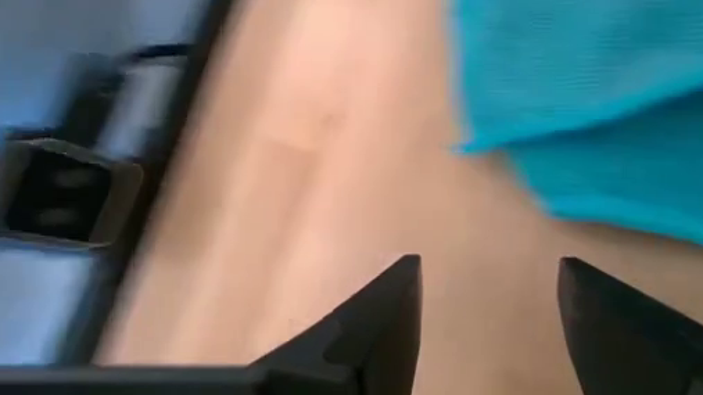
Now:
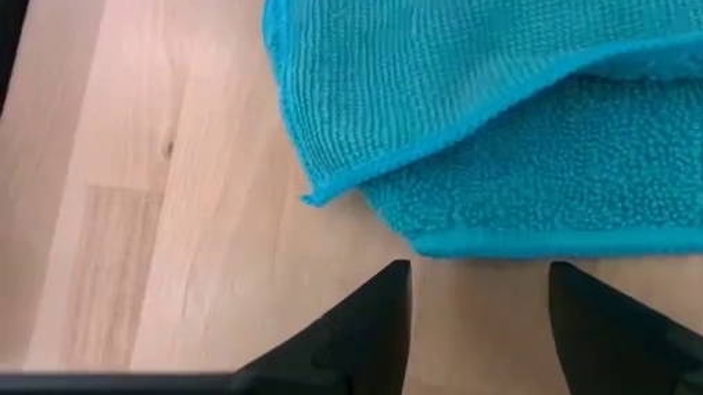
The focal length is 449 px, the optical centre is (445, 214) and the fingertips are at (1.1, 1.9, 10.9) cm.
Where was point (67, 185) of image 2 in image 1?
[253, 138]
